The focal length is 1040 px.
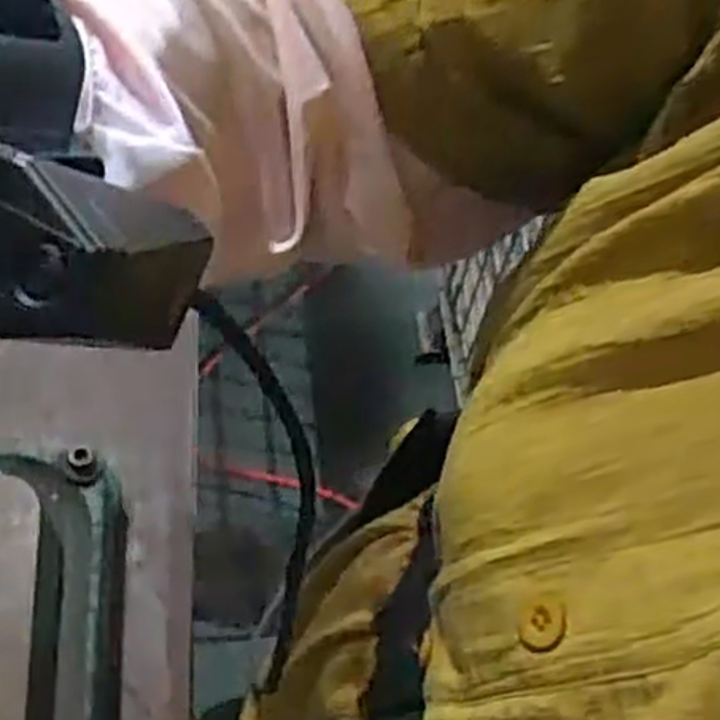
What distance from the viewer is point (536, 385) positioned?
0.272m

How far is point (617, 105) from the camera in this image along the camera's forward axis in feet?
0.977

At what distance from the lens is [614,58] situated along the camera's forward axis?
283 mm

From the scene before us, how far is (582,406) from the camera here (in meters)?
0.263

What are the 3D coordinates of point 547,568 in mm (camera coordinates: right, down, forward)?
(45, 52, 259)

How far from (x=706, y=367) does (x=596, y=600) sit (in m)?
0.057

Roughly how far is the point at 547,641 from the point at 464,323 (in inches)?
7.49

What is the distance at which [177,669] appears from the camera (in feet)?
2.098

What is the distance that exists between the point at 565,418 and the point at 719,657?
0.070m

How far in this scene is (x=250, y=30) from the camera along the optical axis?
0.931 feet

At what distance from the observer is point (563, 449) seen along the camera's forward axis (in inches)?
10.35

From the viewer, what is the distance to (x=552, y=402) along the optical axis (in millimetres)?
269

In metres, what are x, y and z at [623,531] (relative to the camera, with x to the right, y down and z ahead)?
(0.059, 0.040, 0.248)

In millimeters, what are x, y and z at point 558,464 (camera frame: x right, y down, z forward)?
(47, 27, 263)

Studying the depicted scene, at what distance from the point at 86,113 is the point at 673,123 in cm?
14.3

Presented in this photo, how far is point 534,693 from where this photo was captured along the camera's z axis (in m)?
0.254

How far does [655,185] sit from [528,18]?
53 mm
